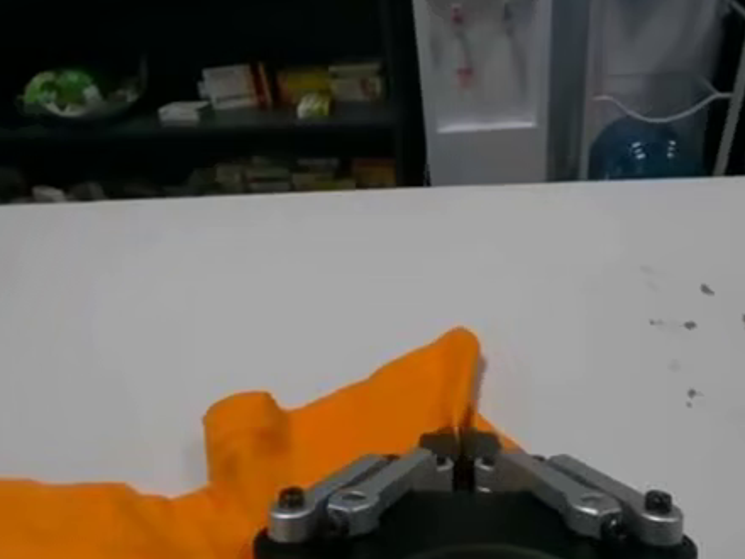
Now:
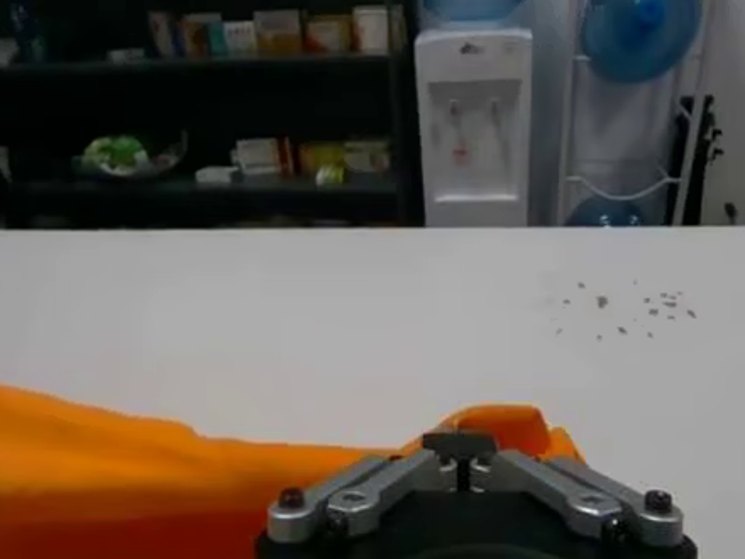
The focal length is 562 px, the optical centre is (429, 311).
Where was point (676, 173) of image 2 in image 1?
[726, 86]
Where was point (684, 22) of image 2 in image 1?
out of view
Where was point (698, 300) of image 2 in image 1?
out of view
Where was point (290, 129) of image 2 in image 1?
[265, 50]
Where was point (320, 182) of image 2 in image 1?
[303, 114]
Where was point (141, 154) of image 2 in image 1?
[91, 91]
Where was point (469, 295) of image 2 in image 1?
[520, 319]
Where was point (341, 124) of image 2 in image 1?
[323, 43]
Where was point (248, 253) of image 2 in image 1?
[163, 243]
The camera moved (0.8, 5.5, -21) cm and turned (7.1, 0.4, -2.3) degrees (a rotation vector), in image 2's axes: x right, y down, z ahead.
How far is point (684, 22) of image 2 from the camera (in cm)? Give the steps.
In image 1: out of view, so can't triangulate
Estimated depth ≈ 124.5 cm
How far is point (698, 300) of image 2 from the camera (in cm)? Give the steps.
In image 1: out of view, so can't triangulate
Estimated depth ≈ 46.7 cm
